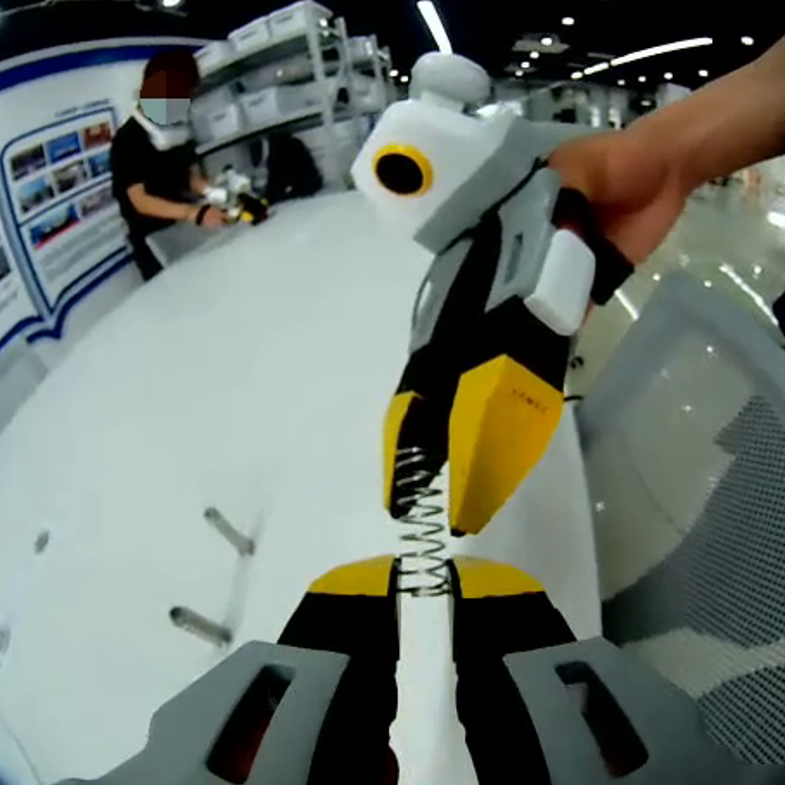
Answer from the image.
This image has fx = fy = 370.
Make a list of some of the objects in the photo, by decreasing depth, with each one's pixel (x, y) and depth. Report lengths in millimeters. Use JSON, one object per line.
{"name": "white storage box", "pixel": [369, 95], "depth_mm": 2346}
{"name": "white storage box", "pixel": [216, 121], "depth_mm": 1717}
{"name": "white storage box", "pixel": [267, 106], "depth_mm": 1690}
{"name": "metal cylinder", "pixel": [244, 545], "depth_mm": 243}
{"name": "metal cylinder", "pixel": [184, 618], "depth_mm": 158}

